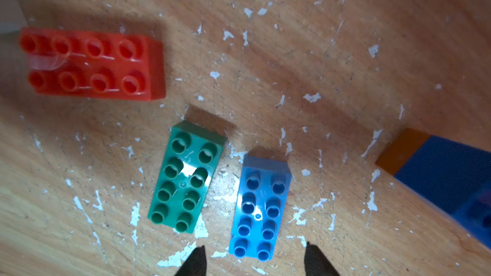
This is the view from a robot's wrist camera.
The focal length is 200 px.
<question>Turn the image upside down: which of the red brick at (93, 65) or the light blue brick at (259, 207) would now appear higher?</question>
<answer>The light blue brick.</answer>
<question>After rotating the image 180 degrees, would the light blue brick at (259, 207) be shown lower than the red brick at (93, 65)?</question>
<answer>No.</answer>
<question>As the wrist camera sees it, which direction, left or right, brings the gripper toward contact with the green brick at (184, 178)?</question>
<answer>Left.</answer>
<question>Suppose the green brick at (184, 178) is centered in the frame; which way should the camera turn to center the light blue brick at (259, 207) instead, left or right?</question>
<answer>Right.</answer>
